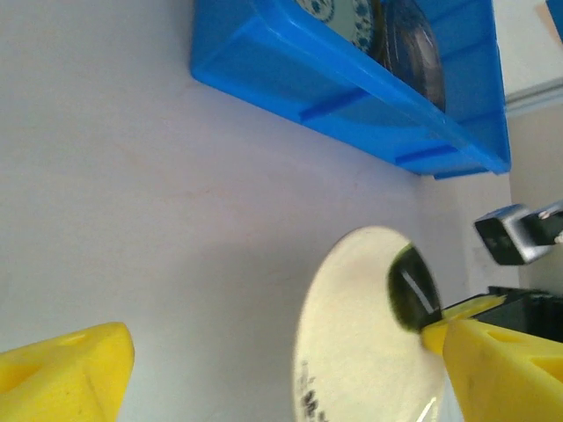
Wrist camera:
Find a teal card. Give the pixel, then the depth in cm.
This image doesn't seem to have a teal card in it.

